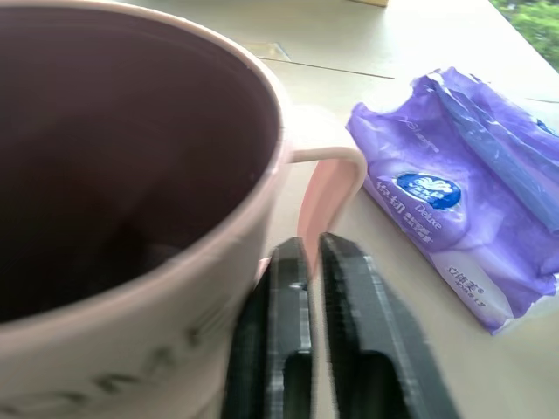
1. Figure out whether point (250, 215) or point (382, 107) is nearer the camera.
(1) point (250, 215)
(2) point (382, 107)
1
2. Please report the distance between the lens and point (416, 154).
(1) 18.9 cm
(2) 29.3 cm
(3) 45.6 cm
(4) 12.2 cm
1
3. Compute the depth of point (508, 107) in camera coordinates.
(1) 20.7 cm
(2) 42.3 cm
1
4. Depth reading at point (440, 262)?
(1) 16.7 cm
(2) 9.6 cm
1
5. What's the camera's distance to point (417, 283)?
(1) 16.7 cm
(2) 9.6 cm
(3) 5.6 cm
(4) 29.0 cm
1
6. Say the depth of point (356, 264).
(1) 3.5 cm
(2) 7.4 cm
2
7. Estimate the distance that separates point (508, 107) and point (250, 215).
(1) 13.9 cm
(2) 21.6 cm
2
